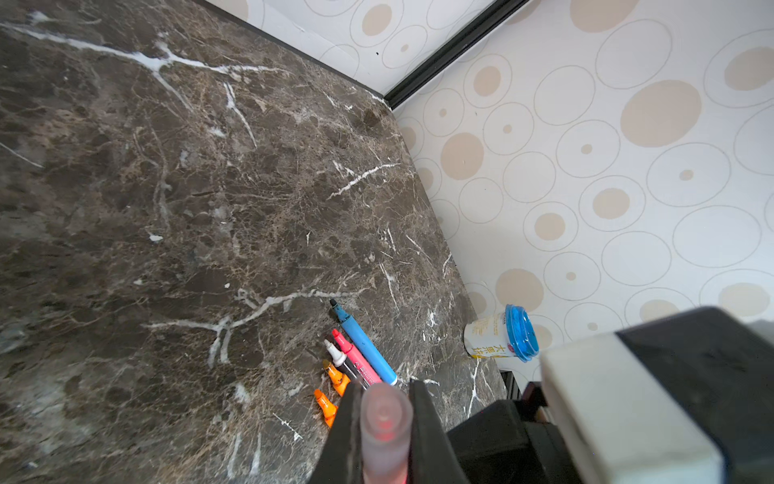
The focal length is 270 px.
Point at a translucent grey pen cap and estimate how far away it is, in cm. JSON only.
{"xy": [385, 405], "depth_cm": 8.0}
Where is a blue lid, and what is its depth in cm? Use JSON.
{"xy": [522, 338], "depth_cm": 46.8}
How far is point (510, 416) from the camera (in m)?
0.13
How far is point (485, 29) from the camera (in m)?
0.58
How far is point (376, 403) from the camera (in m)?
0.08
